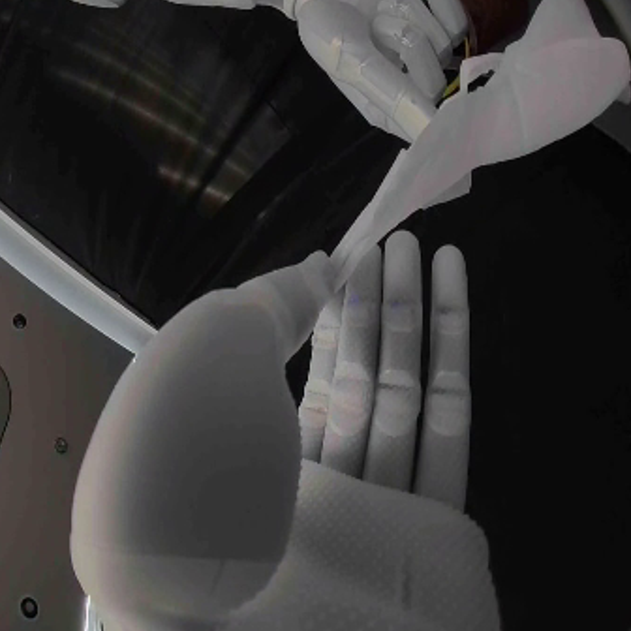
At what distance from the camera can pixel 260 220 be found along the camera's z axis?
115.8 centimetres

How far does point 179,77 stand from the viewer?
0.757 m

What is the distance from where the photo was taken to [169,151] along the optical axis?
89.8 centimetres

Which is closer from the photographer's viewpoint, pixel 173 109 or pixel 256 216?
pixel 173 109

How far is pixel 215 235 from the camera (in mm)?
1161

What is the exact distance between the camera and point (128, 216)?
3.216 ft

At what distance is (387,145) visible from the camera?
870mm

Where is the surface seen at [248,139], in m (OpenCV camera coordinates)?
(-0.260, -0.603, 0.977)

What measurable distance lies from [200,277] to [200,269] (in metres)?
0.037

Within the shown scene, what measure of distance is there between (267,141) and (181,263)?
649mm

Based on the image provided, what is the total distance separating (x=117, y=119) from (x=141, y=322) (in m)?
0.861

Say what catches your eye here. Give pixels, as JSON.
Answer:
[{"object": "mask", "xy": [509, 87]}]

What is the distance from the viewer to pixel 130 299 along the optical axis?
119.7 centimetres

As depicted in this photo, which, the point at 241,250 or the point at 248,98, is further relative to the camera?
the point at 241,250

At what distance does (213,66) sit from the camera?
77.5 cm

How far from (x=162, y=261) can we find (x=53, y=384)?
71.9 centimetres

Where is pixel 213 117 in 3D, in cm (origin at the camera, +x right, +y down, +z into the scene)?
(-38.8, -66.0, 88.3)
